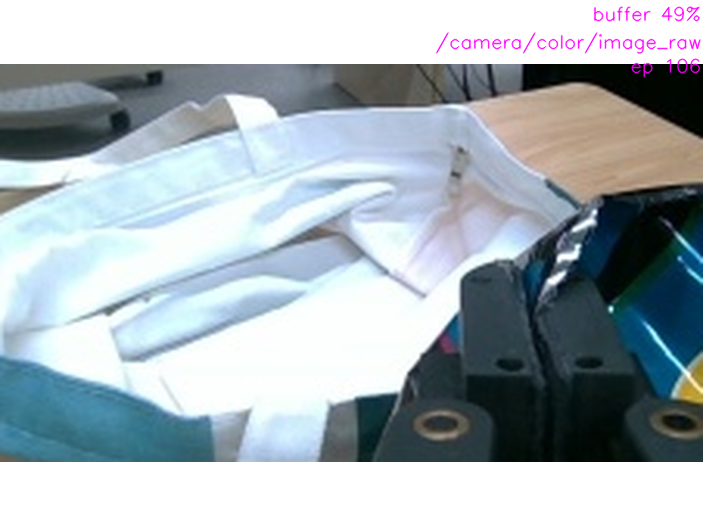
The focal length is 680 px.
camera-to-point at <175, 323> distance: 0.358m.
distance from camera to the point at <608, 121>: 0.536m.
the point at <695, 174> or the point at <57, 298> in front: The point at <57, 298>.
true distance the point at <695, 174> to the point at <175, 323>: 0.353m.
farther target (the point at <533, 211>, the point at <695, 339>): The point at <533, 211>.
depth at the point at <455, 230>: 0.402m.
